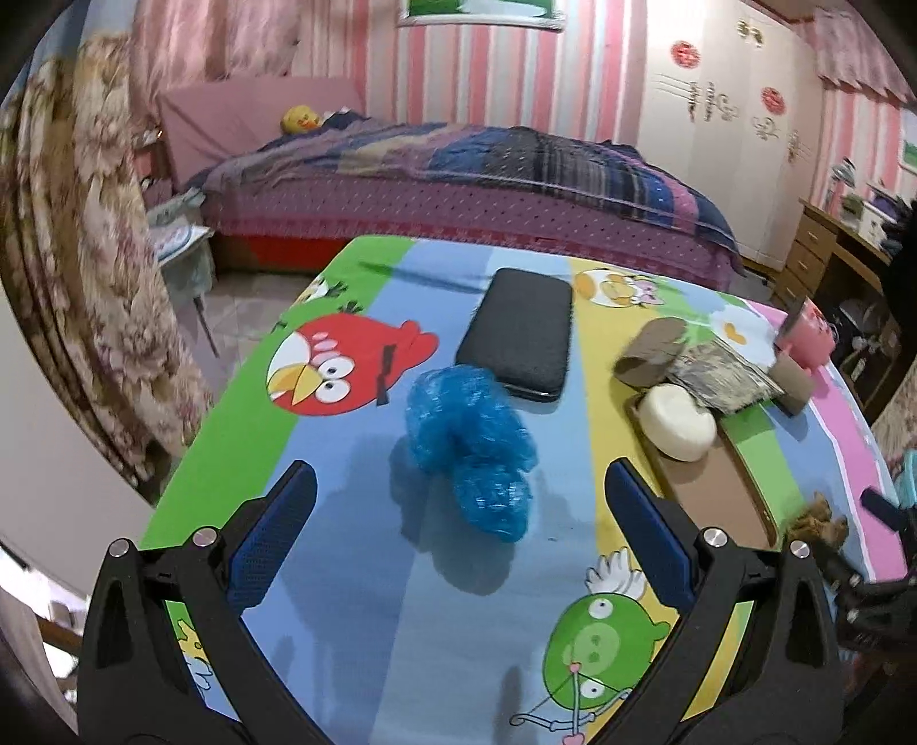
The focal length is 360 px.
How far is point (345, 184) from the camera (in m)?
1.01
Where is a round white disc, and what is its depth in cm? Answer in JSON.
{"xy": [678, 423], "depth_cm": 19.4}
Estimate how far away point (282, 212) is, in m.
1.10
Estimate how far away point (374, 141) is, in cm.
118.5
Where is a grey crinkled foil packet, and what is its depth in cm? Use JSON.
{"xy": [722, 376], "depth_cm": 23.3}
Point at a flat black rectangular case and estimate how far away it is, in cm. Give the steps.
Position in the image: (522, 338)
Edge pixels: (472, 318), (570, 347)
Size in the image = sqrt((570 - 472)^2 + (347 - 318)^2) = 102 px
Physical size ≈ 8.0 cm
Distance from the camera = focal length * physical size / size in the image = 360 * 8.0 / 102 = 28.2 cm
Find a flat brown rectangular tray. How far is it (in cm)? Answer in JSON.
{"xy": [717, 493], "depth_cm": 17.6}
